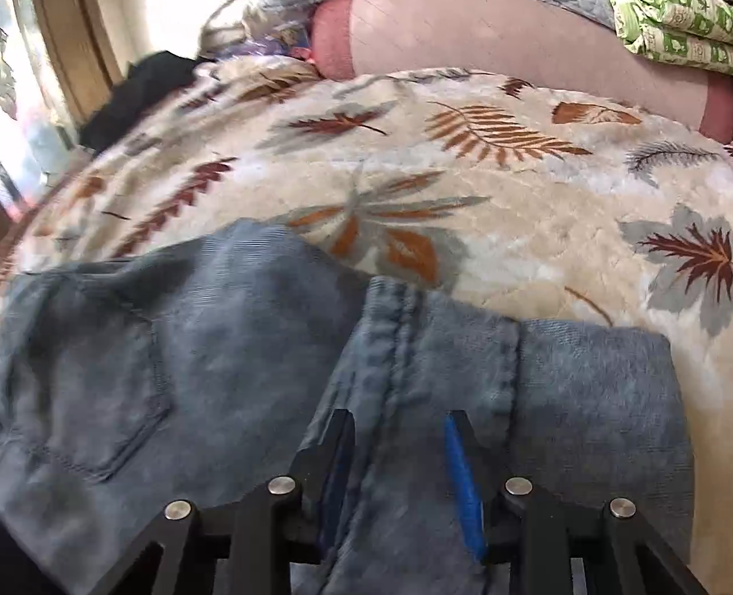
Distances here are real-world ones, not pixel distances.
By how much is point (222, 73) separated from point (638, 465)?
0.79 meters

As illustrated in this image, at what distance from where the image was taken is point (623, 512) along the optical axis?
52mm

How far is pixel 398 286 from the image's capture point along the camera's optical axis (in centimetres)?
14.4

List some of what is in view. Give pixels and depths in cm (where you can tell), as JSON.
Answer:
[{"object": "green patterned blanket", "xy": [704, 20]}, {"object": "pants", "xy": [160, 381], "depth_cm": 15.3}]

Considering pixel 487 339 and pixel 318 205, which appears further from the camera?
pixel 318 205

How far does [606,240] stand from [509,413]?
6.37 inches

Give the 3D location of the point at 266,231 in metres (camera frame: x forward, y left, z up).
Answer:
(0.177, 0.052, 0.035)

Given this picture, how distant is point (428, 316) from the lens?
0.457 ft

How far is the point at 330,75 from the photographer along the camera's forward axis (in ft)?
1.81

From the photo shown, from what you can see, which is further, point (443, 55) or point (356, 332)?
point (443, 55)

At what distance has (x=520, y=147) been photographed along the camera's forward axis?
281 millimetres

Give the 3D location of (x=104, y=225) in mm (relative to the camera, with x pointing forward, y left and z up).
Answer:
(294, 280, 82)

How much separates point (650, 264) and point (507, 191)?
0.12 meters

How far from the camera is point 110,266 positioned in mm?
199

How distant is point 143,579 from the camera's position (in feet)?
0.14

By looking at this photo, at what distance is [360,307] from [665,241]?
9.23 inches

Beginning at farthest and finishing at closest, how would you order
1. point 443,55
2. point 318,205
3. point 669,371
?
point 443,55 → point 318,205 → point 669,371

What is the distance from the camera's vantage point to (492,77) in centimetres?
43.9
